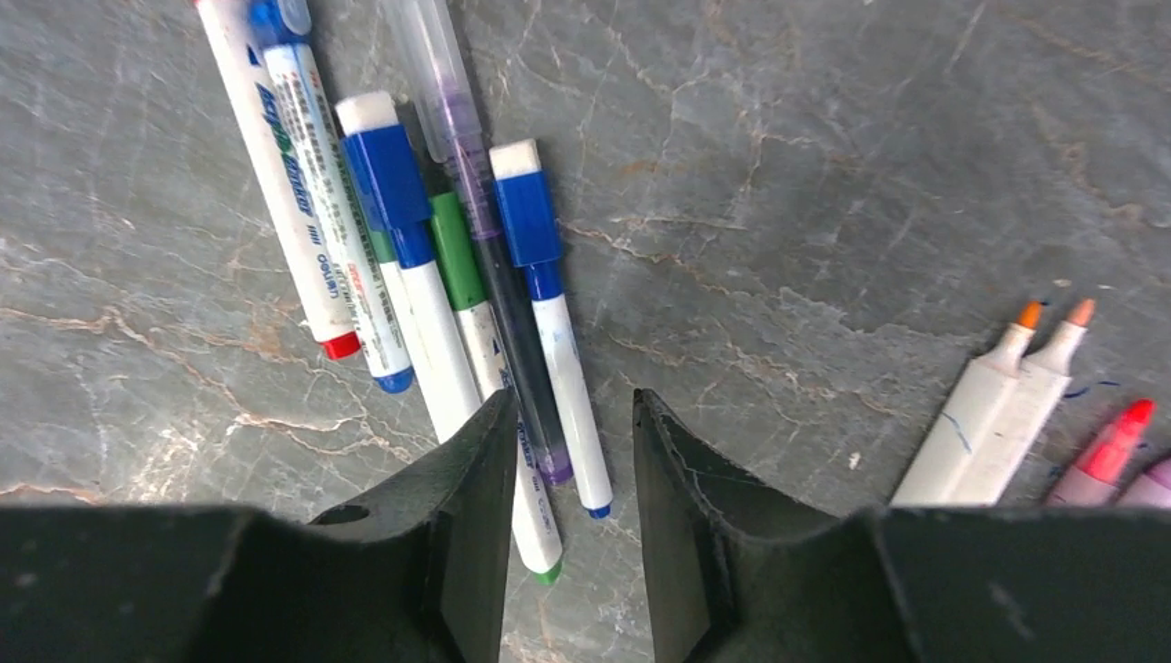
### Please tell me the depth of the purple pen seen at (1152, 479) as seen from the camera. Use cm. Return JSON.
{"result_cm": 17.4}

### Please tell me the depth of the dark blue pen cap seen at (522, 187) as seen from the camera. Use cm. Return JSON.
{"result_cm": 14.9}

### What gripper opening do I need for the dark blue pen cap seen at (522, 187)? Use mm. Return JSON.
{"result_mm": 13}

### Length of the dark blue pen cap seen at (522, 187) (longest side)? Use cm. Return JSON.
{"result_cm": 3.0}

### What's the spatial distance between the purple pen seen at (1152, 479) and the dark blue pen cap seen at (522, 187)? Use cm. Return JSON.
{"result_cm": 20.1}

